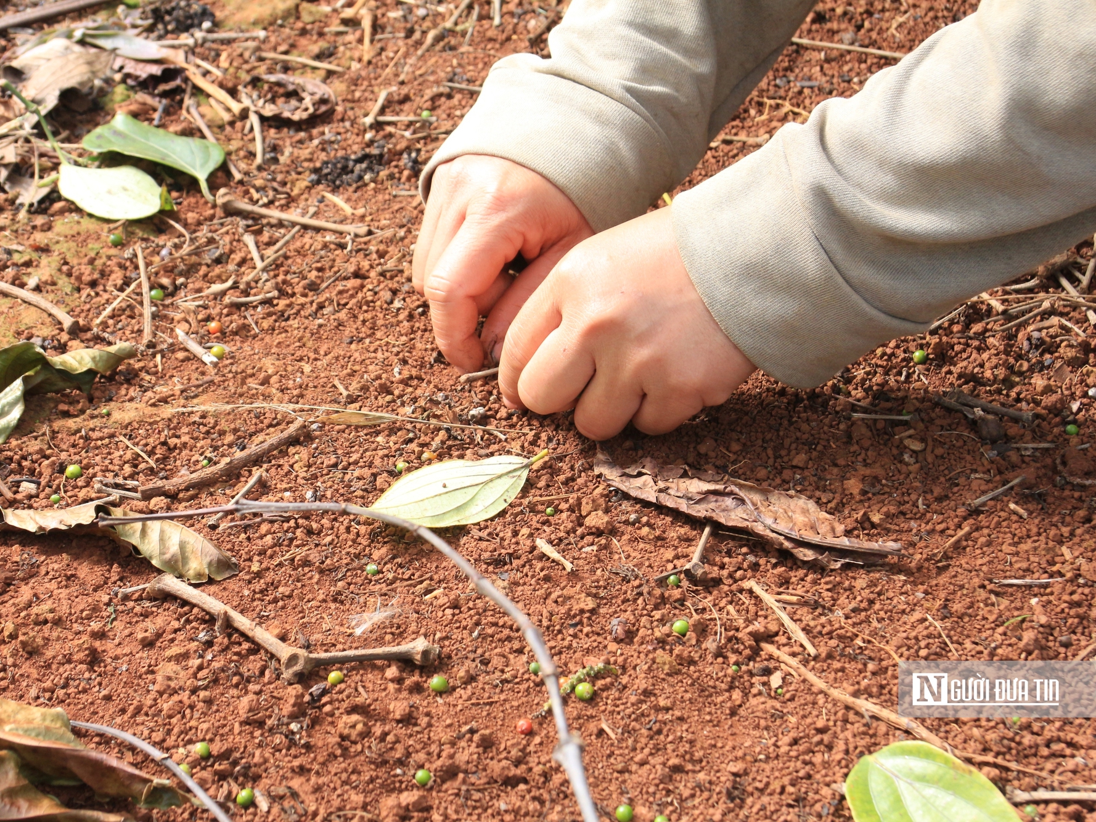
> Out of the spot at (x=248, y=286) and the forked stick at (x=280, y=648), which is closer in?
The forked stick at (x=280, y=648).
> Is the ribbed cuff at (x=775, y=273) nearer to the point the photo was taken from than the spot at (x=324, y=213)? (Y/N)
Y.
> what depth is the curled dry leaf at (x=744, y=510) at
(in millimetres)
502 mm.
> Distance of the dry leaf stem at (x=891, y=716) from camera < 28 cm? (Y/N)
N.
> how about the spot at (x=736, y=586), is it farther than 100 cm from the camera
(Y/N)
N.
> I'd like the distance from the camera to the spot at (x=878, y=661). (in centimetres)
46.0 cm.
